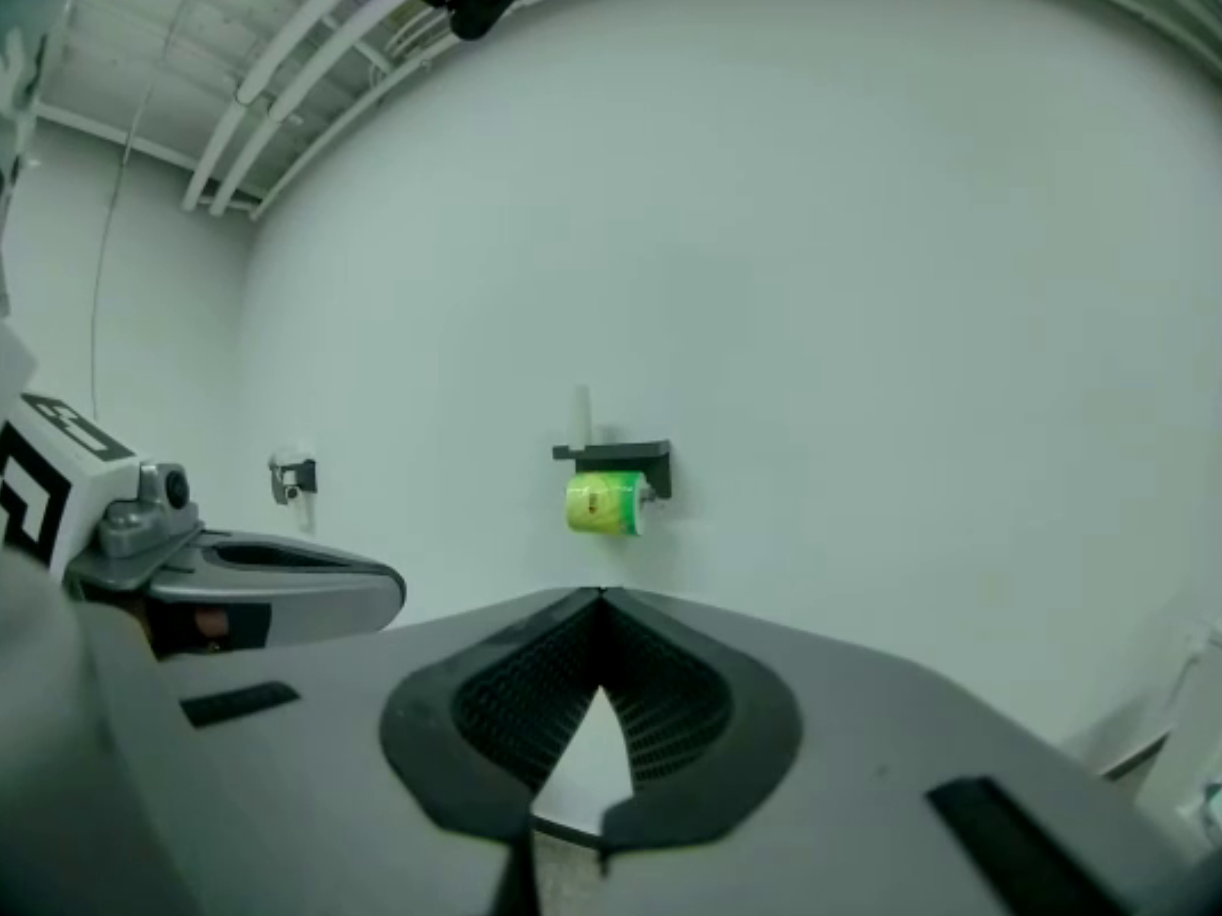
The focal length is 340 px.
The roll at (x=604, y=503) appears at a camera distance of 47.7cm.
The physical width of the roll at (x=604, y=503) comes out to 11.7cm.
